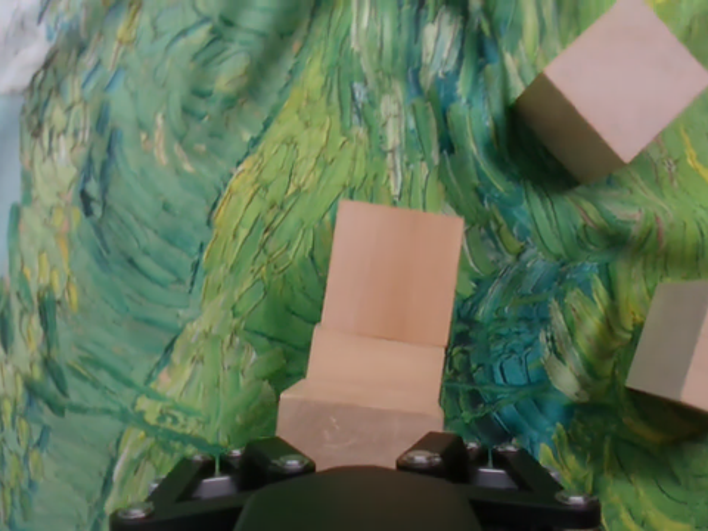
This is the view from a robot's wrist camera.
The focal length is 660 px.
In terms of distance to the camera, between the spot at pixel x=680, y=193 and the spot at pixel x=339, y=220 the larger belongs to the spot at pixel x=680, y=193.
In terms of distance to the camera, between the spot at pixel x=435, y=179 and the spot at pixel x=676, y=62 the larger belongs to the spot at pixel x=435, y=179.
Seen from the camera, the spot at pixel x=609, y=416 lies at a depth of 35.5 cm.
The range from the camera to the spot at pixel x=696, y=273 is 35.4 cm.
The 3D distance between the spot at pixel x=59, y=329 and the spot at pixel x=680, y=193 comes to 33.6 cm.
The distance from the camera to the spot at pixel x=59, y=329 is 34.9 cm.
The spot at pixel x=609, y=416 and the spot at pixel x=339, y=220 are 18.3 cm apart.
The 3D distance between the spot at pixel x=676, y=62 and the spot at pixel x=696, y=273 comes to 11.5 cm.
